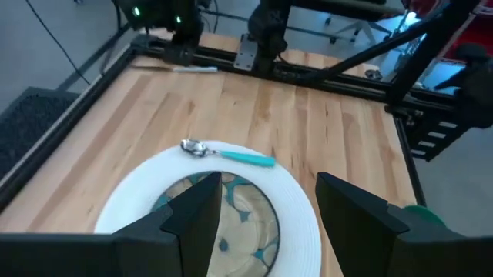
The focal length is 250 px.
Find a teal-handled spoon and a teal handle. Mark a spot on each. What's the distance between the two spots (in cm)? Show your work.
Teal-handled spoon: pixel (192, 146), depth ≈ 50.6 cm
Teal handle: pixel (260, 161), depth ≈ 50.9 cm
Gap across the image ≈ 14.0 cm
Depth gap = 50.9 − 50.6 = 0.3 cm
Distance = √(gap across the image² + depth gap²) = √(14.0² + 0.3²) = 14.0 cm
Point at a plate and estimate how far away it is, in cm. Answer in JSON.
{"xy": [245, 249], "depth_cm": 39.6}
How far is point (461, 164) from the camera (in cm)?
171.3
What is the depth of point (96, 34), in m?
2.182
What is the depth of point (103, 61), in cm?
195.1
